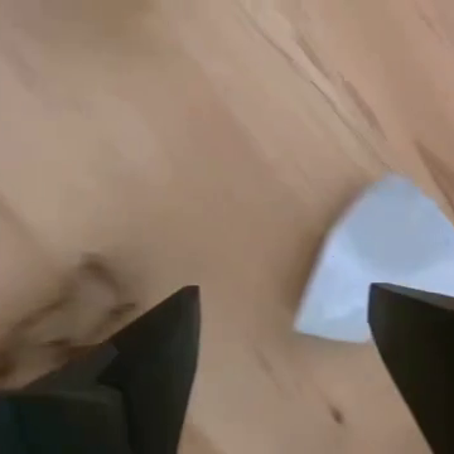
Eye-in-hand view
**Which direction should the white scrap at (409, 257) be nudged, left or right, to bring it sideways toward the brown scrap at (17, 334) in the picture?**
Left

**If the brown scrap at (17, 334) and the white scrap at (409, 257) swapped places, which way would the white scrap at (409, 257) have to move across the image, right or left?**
Left

